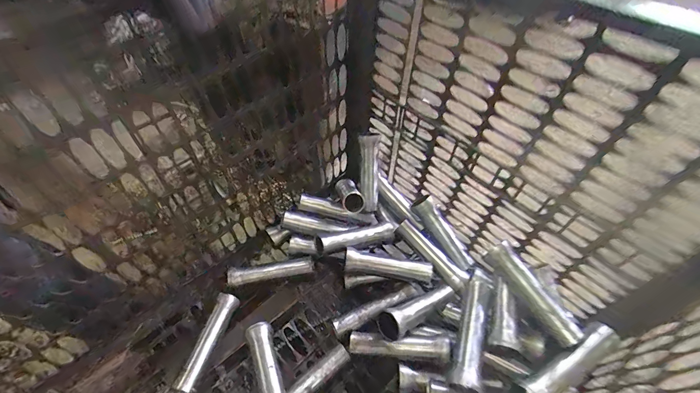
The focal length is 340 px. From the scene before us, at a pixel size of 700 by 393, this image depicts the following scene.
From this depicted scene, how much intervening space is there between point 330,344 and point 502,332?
343 mm

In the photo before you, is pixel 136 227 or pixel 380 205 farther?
pixel 380 205

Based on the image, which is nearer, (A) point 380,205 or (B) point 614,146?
(B) point 614,146

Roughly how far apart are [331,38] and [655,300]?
697mm

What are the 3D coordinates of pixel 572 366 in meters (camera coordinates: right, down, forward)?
(0.360, 0.276, 0.546)

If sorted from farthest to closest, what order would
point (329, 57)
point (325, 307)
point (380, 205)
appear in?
1. point (380, 205)
2. point (325, 307)
3. point (329, 57)

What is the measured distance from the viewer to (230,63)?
0.532 meters

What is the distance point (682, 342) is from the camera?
435 mm

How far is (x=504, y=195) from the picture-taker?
631 millimetres

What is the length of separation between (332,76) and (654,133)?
1.721 feet

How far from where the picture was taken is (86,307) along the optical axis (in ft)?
2.018

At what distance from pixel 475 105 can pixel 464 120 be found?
0.038 m

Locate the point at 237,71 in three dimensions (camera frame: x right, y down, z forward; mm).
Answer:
(-183, -204, 548)

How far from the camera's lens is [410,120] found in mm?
699

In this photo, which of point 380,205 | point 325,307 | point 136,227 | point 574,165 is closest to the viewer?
point 574,165

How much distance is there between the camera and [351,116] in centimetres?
80.9

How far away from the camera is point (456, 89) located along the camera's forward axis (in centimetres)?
58.1

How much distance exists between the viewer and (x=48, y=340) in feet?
1.941

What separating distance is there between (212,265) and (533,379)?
0.667 metres

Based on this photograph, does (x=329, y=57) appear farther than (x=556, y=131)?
Yes

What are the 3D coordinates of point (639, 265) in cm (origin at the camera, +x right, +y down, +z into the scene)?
(44.2, 10.6, 51.5)

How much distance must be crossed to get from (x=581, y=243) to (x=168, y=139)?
69.6 centimetres

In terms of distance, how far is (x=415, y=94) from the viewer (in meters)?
0.650
